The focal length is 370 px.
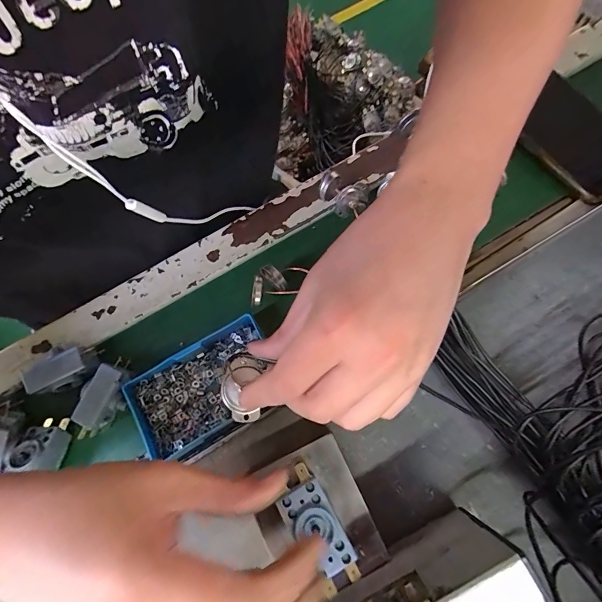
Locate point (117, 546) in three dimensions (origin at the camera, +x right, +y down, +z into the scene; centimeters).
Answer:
(-7.1, 9.5, 14.3)

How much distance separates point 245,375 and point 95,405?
143 millimetres

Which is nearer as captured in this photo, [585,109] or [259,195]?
[259,195]

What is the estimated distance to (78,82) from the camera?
0.609 feet

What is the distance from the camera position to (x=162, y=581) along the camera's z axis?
137 millimetres

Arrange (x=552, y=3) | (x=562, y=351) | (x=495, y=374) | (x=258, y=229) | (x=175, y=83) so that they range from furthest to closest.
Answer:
1. (x=258, y=229)
2. (x=562, y=351)
3. (x=495, y=374)
4. (x=175, y=83)
5. (x=552, y=3)

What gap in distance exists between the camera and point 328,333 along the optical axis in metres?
0.165

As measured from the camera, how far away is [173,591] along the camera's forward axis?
0.446 ft

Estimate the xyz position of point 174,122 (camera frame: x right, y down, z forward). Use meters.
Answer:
(-0.082, -0.115, 0.238)

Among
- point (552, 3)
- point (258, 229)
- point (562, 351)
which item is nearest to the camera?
point (552, 3)

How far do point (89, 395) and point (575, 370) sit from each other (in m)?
0.364

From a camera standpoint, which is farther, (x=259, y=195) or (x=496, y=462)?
(x=259, y=195)

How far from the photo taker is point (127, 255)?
1.025 ft

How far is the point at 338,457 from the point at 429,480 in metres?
0.072

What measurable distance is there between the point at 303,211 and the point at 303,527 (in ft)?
0.825

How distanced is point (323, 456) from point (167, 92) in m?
0.242

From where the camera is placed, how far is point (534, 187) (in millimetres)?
352

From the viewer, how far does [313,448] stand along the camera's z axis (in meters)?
0.238

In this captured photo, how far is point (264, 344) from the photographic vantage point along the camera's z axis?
0.215 meters

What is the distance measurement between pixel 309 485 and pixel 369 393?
86mm

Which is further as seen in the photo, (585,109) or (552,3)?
(585,109)

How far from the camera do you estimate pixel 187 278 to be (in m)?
0.330

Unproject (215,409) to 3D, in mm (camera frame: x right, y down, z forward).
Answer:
(-69, 87, 295)
